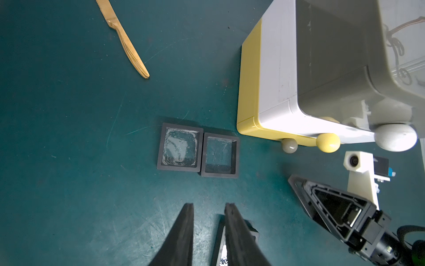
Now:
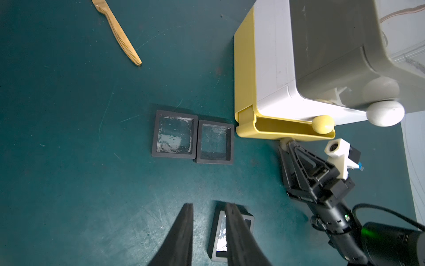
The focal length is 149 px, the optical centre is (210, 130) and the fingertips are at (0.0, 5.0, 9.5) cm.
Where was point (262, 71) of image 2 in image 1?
[266, 84]
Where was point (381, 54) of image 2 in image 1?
[386, 76]
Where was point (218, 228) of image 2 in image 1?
[221, 244]
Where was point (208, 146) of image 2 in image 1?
[213, 159]
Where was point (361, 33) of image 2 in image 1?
[365, 52]
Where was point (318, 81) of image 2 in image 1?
[320, 99]
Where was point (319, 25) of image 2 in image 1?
[323, 41]
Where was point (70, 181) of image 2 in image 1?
[78, 192]
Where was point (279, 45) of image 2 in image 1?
[283, 59]
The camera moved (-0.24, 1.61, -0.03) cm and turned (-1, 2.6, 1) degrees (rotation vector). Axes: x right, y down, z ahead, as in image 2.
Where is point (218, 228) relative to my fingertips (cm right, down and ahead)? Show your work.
Same point in image 1: (221, 244)
Lens distortion: small, but non-square pixels can throw off triangulation
Estimated depth ≈ 24.2 cm
Right of the camera ≈ 1.2 cm
Down from the camera ≈ 15.1 cm
Offset = (right, down, depth) - fingertips = (1.2, 15.1, 24.2) - (0.0, 5.0, 9.5) = (1.2, 10.1, 14.7) cm
If I closed now, would that point be between the fingertips? no
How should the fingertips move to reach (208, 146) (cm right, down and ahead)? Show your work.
Same point in image 1: (213, 159)
Lens distortion: small, but non-square pixels can throw off triangulation
Estimated depth ≈ 26.6 cm
Right of the camera = (x - centre x) * depth / focal length = (208 - 210) * 26.6 / 149 = -0.4 cm
Down from the camera = (y - centre y) * depth / focal length = (146 - 130) * 26.6 / 149 = 2.9 cm
Offset = (right, down, depth) - fingertips = (-0.4, 2.9, 26.6) - (0.0, 5.0, 9.5) = (-0.4, -2.1, 17.1) cm
If I closed now, would that point be between the fingertips? no
